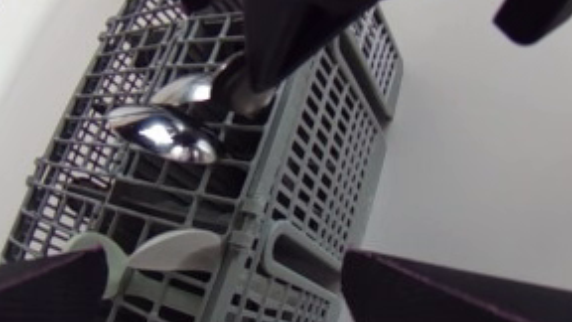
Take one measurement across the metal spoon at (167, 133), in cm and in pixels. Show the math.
Actual size: about 3.9 cm
Edge pixels: (113, 109), (219, 156)
Size in pixels = sqrt((219 - 113)^2 + (156 - 109)^2) = 116 px
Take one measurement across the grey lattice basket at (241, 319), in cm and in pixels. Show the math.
Actual size: about 18.1 cm
Edge pixels: (57, 127), (365, 221)
Size in pixels = sqrt((365 - 57)^2 + (221 - 127)^2) = 322 px
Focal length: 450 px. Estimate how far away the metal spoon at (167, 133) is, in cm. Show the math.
Depth = focal length * actual size / size in pixels = 450 * 3.9 / 116 = 15.1 cm
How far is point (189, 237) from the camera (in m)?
0.14
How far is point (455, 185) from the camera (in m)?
0.23
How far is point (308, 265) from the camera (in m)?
0.21
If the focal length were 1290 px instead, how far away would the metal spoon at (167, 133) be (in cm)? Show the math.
Depth = focal length * actual size / size in pixels = 1290 * 3.9 / 116 = 43.4 cm
